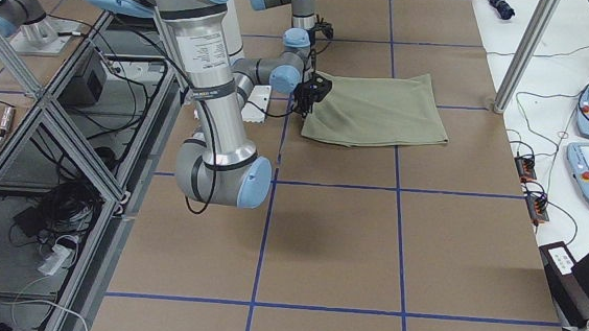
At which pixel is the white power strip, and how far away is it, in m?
(59, 254), 1.846 m
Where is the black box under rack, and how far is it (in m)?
(84, 89), 2.404 m
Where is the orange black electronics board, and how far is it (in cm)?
(537, 203), 128.0 cm
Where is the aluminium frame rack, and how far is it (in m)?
(68, 188), 2.060 m
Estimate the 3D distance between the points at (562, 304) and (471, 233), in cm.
31.9
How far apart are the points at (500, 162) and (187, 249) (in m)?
1.041
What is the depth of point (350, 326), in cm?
98.7
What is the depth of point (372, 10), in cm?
185.5
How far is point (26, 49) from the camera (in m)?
1.690
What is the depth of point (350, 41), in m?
1.700
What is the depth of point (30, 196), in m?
2.086
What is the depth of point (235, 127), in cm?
77.6
